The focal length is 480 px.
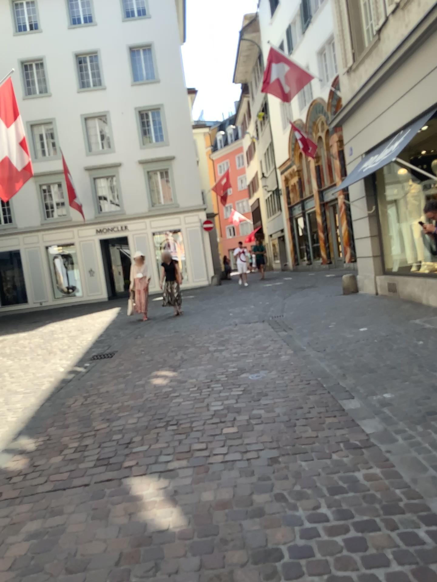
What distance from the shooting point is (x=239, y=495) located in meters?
2.53

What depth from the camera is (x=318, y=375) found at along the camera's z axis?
476 cm

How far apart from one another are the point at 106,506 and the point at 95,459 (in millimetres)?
751

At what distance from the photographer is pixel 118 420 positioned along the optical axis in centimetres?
403

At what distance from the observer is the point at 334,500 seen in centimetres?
240

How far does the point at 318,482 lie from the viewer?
2598 mm

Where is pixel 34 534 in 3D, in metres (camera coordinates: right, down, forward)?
(-0.93, 1.23, 2.42)

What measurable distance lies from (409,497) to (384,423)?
101 centimetres

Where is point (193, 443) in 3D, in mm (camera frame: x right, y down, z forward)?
(-178, 1057, 3314)

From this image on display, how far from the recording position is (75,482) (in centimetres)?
298

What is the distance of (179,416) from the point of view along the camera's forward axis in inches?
154

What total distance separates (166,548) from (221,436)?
1277mm

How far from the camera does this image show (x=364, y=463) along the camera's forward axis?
277cm

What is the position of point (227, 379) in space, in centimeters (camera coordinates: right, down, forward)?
(8, 91, 488)

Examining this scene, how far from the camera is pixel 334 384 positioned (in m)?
4.40
